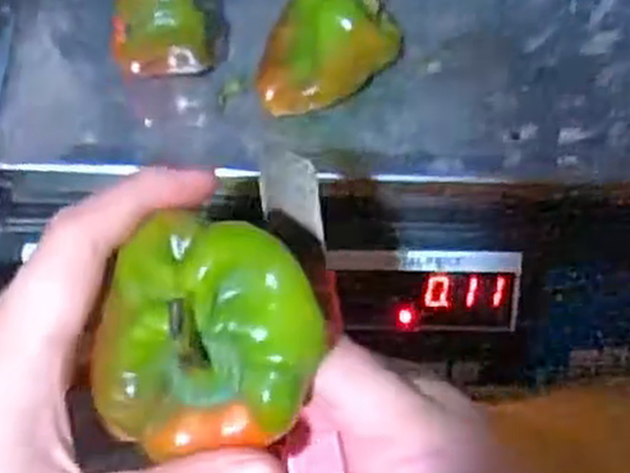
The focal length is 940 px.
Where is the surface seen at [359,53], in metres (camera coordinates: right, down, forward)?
(0.020, -0.082, 0.425)

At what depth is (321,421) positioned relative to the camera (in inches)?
10.77

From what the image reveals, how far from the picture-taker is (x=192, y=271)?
23.1cm

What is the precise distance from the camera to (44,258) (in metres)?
0.239

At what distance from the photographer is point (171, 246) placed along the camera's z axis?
24.1 cm

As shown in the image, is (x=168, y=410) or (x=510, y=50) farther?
(x=510, y=50)

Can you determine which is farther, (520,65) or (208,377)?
(520,65)

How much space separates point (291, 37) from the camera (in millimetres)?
432

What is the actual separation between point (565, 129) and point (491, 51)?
0.051 metres

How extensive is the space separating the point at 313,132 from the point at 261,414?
0.752 ft

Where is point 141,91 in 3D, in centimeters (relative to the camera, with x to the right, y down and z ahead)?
(-8.3, -6.9, 44.5)

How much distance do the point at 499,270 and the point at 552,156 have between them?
0.060 metres

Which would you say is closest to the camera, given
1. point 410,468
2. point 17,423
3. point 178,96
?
point 17,423

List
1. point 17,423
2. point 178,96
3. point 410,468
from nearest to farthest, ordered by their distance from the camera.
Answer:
point 17,423
point 410,468
point 178,96

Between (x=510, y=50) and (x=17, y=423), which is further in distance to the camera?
(x=510, y=50)

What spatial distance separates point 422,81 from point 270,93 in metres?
0.076

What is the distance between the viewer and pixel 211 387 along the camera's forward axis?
0.780 ft

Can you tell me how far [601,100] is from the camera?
45.6 cm

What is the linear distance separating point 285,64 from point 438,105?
7.8 centimetres

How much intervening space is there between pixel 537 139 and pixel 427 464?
0.240 metres

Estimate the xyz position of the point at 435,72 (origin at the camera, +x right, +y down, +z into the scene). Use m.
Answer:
(0.057, -0.079, 0.457)

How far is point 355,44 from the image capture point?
0.423m

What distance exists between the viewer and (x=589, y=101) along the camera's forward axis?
0.456 meters
